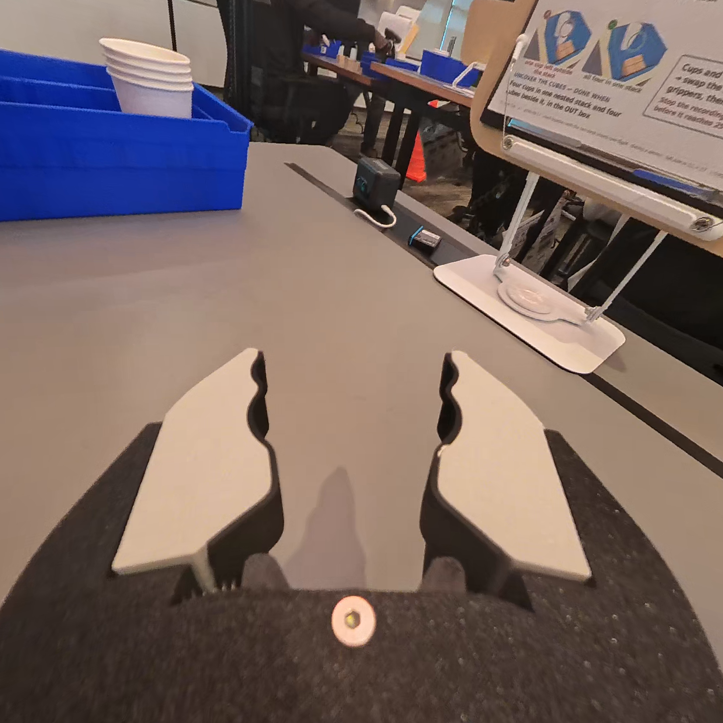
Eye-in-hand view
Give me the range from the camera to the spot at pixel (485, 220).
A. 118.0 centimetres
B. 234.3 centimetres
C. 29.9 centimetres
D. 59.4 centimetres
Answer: B
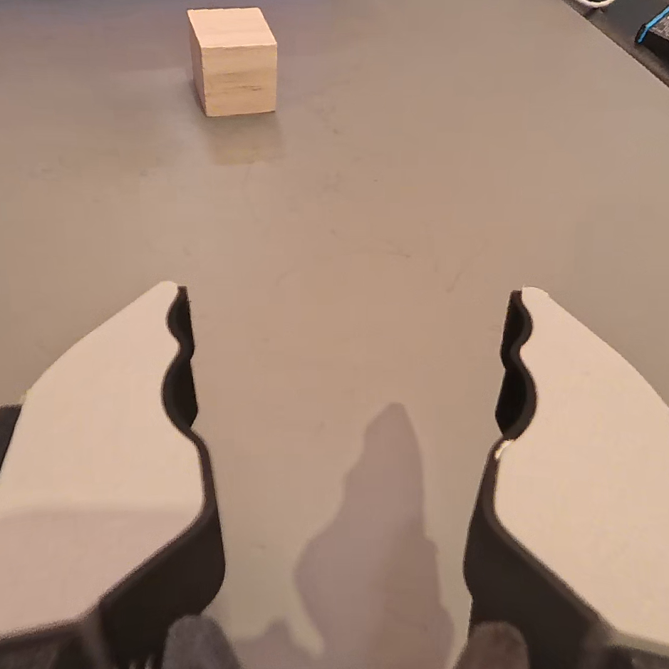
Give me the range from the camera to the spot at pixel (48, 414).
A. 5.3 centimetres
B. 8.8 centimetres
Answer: B
